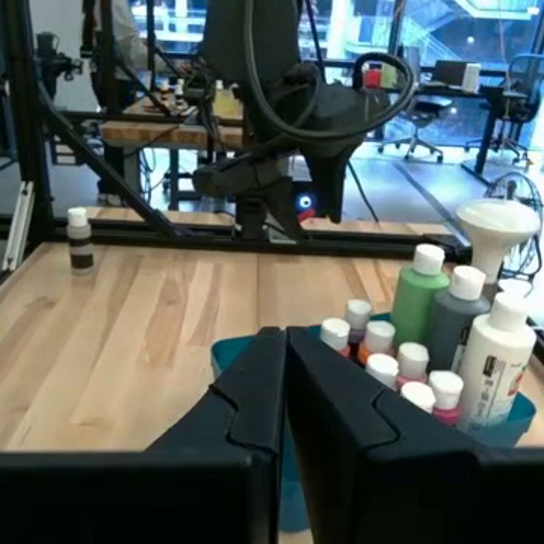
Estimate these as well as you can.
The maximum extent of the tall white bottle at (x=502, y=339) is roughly 115 millimetres.
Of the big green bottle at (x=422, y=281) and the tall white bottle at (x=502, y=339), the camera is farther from the big green bottle.
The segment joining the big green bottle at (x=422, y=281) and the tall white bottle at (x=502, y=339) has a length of 101 millimetres.
